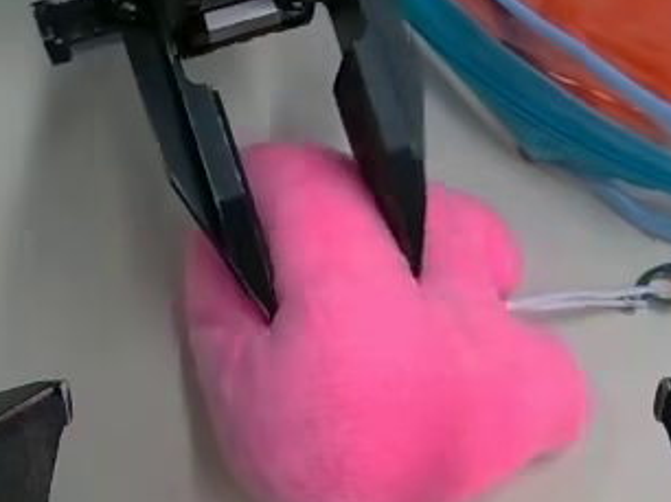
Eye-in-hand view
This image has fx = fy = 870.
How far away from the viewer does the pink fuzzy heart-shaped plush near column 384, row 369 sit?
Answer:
~16.7 centimeters
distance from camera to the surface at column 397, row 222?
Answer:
~19.1 centimeters
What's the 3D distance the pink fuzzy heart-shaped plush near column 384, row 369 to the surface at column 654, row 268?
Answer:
~11.1 centimeters
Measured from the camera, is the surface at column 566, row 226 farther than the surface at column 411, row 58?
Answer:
Yes
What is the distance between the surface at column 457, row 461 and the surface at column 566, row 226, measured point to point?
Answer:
~10.1 centimeters
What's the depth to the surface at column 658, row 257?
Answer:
~24.6 centimeters
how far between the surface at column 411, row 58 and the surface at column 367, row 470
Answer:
~9.1 centimeters
